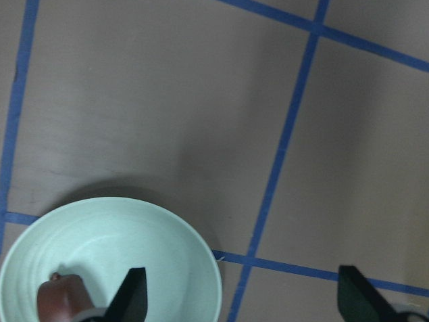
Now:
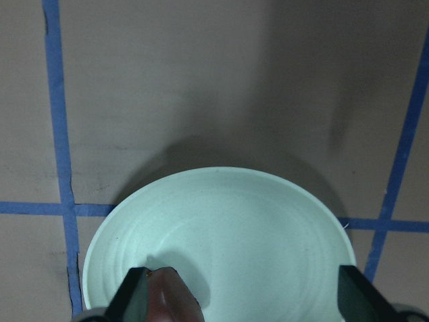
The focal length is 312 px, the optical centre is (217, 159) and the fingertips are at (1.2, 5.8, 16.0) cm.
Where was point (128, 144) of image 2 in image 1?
[61, 171]
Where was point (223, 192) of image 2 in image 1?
[130, 219]
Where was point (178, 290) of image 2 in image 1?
[80, 294]
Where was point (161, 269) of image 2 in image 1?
[68, 275]
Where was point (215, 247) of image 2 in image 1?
[118, 263]
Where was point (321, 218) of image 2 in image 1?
[201, 249]
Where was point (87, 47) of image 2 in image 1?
[44, 96]
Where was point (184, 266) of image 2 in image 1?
[89, 276]
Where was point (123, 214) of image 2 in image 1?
[45, 224]
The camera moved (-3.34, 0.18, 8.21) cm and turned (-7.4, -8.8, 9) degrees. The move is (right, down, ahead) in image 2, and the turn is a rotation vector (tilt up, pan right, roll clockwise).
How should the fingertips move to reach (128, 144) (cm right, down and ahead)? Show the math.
In image 1: (61, 171)
Lens distortion: small, but the parallax is too slight for a reliable depth
Depth ≈ 21.8 cm
Right of the camera = (x - centre x) * depth / focal length = (128 - 217) * 21.8 / 312 = -6.2 cm
Down from the camera = (y - centre y) * depth / focal length = (144 - 159) * 21.8 / 312 = -1.0 cm
Offset = (right, down, depth) - fingertips = (-6.2, -1.0, 21.8) - (1.2, 5.8, 16.0) = (-7.4, -6.8, 5.8) cm
Between the fingers? no
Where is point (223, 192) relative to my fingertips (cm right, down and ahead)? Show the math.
In image 1: (130, 219)
Lens distortion: small
Without the rotation = (130, 219) rotated by (7.4, 8.8, -9) degrees = (188, 186)
Shift in x = 188 - 223 = -35 px
Pixels from centre = 188 - 217 = -29 px
Depth = (focal length * move right - pixels from centre * move ahead) / shift = (312 * (-3.34) - (-29) * 8.21) / (-35) = (-1042.08 - (-238.09)) / (-35) = -803.99 / (-35) = 23.0 cm
Right of the camera = (x - centre x) * depth / focal length = (223 - 217) * 23.0 / 312 = 0.4 cm
Down from the camera = (y - centre y) * depth / focal length = (192 - 159) * 23.0 / 312 = 2.4 cm
Offset = (right, down, depth) - fingertips = (0.4, 2.4, 23.0) - (1.2, 5.8, 16.0) = (-0.8, -3.4, 7.0) cm
Between the fingers? no
